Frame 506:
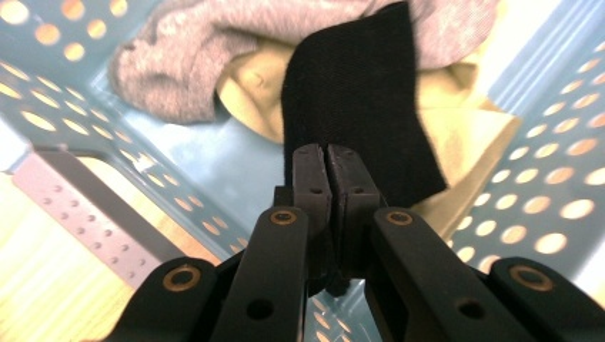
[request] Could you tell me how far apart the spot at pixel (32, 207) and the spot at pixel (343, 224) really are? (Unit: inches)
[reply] About 6.8 inches
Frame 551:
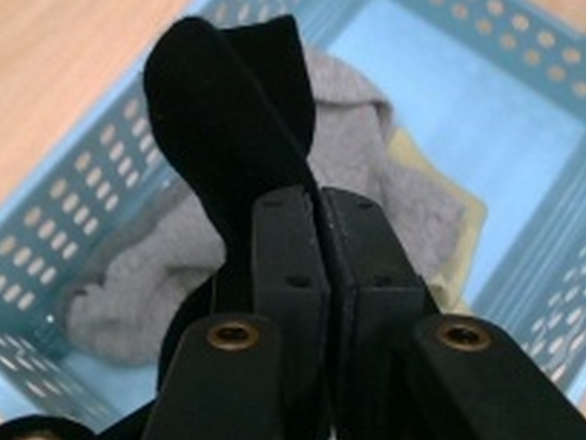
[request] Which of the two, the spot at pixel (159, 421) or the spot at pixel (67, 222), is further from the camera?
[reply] The spot at pixel (67, 222)
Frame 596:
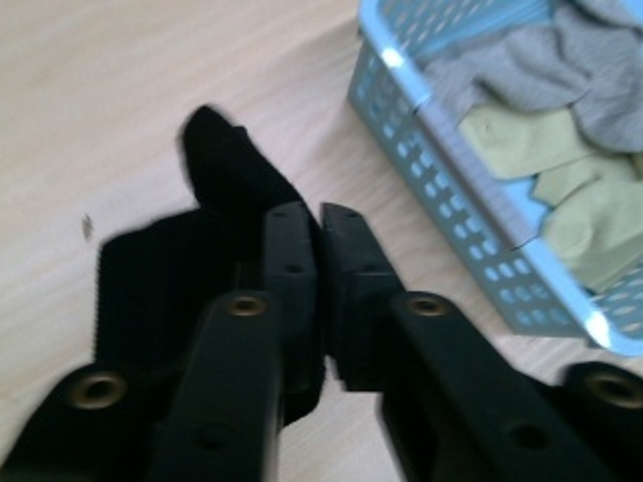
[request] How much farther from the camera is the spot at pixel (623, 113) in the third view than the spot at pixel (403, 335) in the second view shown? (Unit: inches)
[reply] 8.4 inches
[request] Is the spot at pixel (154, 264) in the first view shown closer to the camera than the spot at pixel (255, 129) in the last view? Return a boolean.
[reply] True
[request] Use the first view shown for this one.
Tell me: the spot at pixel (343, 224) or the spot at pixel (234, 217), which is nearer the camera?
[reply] The spot at pixel (343, 224)
